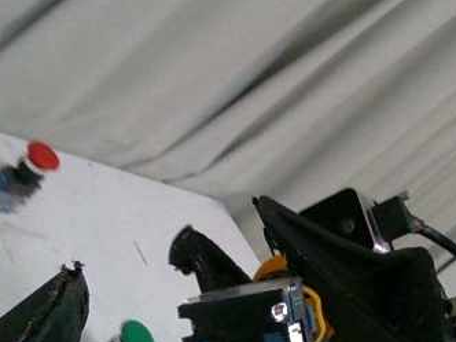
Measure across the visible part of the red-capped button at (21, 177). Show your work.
Real size ≈ 3.4 cm
Edge pixels: (12, 167), (34, 192)
Size in pixels = √((34 - 12)² + (192 - 167)²) = 33 px
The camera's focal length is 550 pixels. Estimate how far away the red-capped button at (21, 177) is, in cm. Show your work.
Depth = focal length × real size / size in pixels = 550 × 3.4 / 33 = 56.7 cm
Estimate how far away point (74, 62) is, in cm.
60.3
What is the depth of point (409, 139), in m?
1.170
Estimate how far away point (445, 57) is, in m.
1.007
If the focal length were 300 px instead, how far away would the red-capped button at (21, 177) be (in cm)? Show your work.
Depth = focal length × real size / size in pixels = 300 × 3.4 / 33 = 30.9 cm
